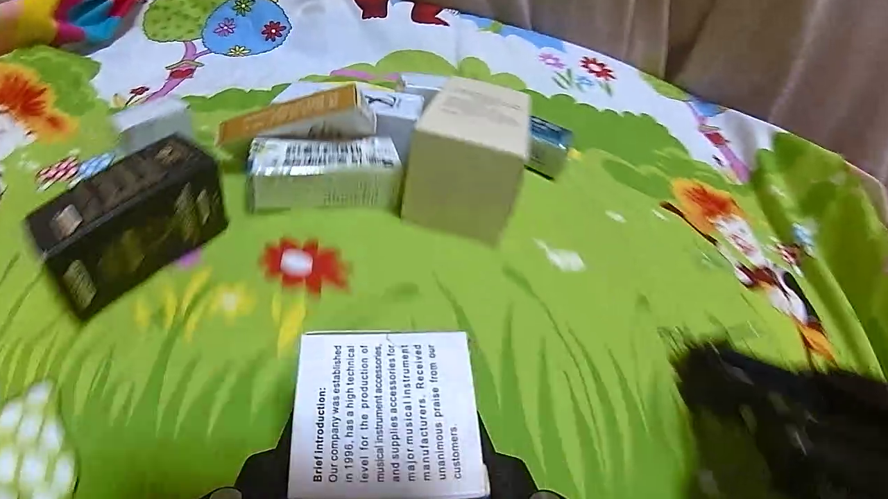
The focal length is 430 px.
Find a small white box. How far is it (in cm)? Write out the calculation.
Position in the image: (386, 417)
Opposite edges: (292, 418), (478, 418)
Size in pixels = 478 - 292 = 186 px
Real size ≈ 4.0 cm
Distance = focal length * real size / size in pixels = 430 * 4.0 / 186 = 9.2 cm
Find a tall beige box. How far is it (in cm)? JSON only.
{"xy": [467, 168], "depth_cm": 17.3}
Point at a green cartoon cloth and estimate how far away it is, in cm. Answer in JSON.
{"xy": [565, 327], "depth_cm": 16.8}
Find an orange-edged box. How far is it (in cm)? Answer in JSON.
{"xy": [296, 115], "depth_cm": 19.3}
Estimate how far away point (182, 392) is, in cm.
13.1
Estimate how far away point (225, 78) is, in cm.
33.3
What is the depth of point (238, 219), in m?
0.19
